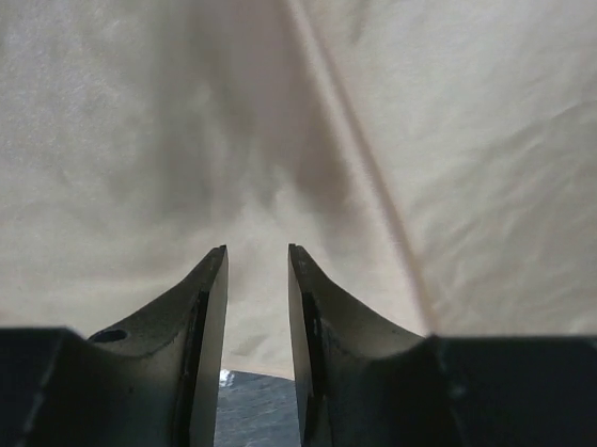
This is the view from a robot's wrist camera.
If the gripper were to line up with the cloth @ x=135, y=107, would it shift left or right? Left
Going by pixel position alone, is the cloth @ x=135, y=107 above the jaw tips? Yes
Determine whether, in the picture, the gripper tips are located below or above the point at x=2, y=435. Above
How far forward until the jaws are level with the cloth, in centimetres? 3.0 cm
